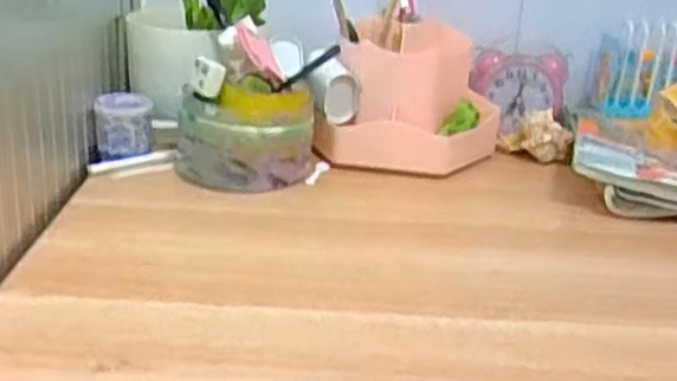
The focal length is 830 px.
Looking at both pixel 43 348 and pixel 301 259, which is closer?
pixel 43 348

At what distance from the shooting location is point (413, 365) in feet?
1.494

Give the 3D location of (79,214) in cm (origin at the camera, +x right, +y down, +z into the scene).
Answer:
(-19.5, 1.8, 62.6)

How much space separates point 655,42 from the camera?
2.803ft

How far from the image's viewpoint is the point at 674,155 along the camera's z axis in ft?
2.495

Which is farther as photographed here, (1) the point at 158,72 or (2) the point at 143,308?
(1) the point at 158,72

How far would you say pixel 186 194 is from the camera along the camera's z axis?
26.95 inches

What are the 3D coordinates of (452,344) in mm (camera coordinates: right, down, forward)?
(66, 89, 480)

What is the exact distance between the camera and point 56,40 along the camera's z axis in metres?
0.764

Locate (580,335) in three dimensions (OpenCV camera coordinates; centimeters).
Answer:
(14.6, 8.7, 49.9)

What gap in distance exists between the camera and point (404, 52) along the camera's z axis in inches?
29.78

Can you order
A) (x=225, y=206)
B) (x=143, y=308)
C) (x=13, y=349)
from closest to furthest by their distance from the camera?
(x=13, y=349)
(x=143, y=308)
(x=225, y=206)

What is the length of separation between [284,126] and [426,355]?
0.934 feet

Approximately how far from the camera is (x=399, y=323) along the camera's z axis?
50.6 centimetres

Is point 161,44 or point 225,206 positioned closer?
point 225,206

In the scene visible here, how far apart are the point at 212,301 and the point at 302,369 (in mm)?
105

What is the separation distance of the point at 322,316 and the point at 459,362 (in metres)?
0.092

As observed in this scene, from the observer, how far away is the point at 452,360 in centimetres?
46.2

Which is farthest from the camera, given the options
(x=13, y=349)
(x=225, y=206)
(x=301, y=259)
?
(x=225, y=206)

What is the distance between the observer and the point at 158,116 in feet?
2.640

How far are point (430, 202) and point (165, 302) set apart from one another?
266 mm

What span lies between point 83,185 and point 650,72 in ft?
1.889

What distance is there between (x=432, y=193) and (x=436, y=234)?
9.3 centimetres
